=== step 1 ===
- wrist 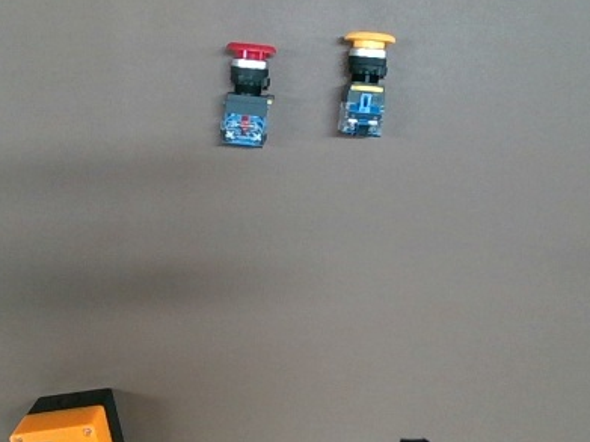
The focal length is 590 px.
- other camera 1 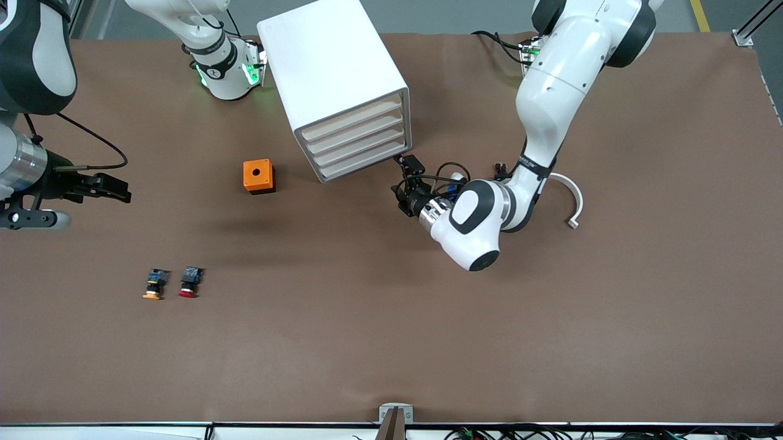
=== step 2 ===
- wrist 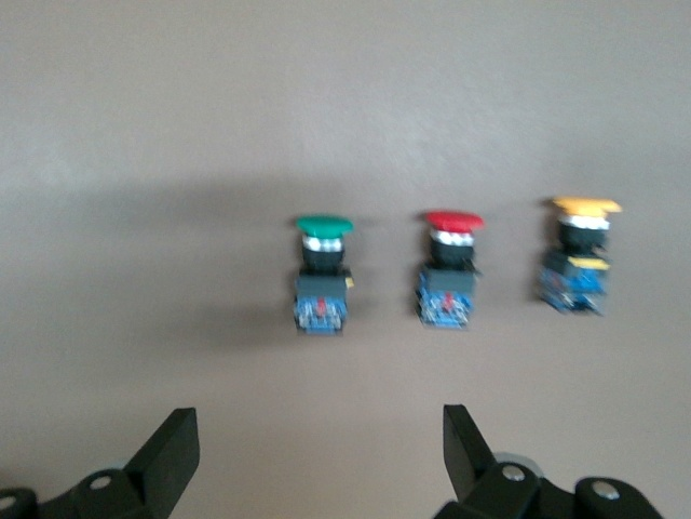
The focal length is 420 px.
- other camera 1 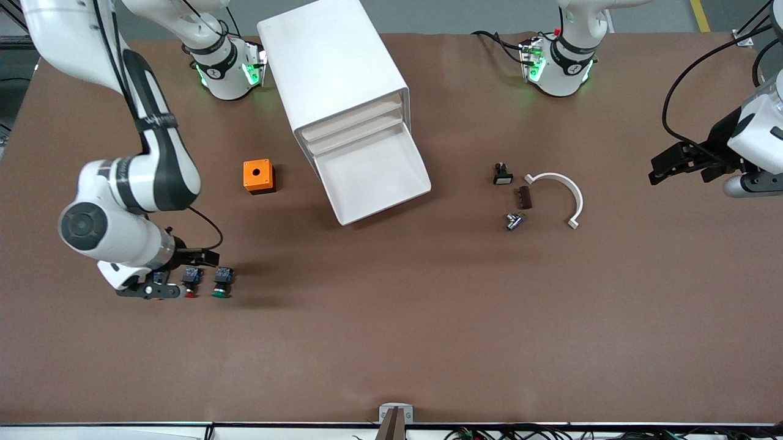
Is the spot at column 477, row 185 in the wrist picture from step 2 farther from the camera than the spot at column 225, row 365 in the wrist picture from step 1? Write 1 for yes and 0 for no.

0

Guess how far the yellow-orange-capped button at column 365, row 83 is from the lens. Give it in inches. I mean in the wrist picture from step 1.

17.6

